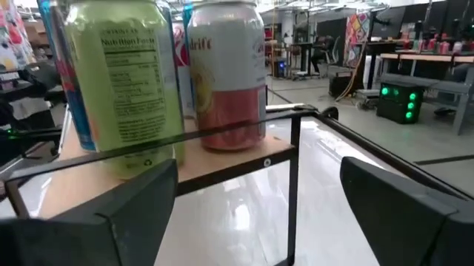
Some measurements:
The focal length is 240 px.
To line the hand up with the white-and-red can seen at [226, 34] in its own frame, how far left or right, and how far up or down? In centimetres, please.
1.8 centimetres left; 6.1 centimetres up
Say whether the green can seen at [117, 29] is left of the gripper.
yes
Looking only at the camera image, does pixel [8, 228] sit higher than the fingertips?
no
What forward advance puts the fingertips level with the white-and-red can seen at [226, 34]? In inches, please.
3.7 inches
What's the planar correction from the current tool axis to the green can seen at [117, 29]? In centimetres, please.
8.0 centimetres left; 6.3 centimetres up
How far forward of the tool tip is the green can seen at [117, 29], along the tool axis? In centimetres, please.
5.5 centimetres
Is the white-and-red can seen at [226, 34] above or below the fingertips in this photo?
above
